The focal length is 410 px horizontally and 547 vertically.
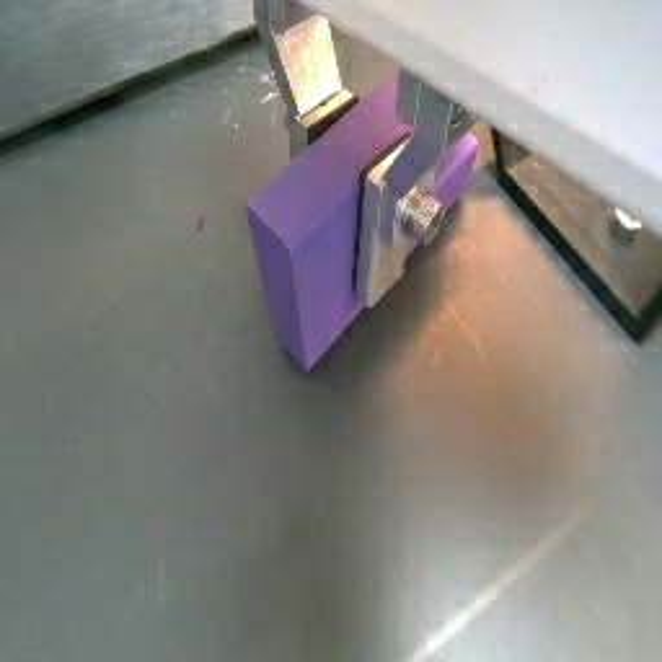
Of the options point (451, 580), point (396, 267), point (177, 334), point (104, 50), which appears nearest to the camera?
point (451, 580)

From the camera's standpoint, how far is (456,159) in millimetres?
165

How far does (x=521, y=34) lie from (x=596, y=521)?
11.6cm

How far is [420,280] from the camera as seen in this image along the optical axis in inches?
6.67

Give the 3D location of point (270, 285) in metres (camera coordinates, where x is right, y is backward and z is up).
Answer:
(-0.018, -0.136, 0.012)

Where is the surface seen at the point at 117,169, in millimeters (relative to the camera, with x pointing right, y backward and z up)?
(-108, -210, 65)

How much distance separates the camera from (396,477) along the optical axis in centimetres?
13.6

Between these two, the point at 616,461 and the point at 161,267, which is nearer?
the point at 616,461

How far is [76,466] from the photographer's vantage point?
0.144 metres

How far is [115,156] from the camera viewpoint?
8.45 inches

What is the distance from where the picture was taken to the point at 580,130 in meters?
0.059

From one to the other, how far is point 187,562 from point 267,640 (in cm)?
3.2

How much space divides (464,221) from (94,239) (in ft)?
0.564

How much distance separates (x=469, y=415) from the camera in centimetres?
14.4

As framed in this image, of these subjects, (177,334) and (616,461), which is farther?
(177,334)

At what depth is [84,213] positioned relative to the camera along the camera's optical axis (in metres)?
0.197

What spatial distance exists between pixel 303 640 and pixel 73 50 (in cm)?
24.7

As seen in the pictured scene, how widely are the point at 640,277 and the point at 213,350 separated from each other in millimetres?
167

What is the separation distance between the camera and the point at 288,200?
0.392ft

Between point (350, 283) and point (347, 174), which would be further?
point (350, 283)

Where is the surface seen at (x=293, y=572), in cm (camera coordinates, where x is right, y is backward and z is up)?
(-0.9, -12.5, -5.6)

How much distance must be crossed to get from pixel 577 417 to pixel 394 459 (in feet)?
0.217

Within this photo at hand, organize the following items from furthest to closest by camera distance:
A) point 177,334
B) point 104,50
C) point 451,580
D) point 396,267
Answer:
point 104,50, point 177,334, point 396,267, point 451,580
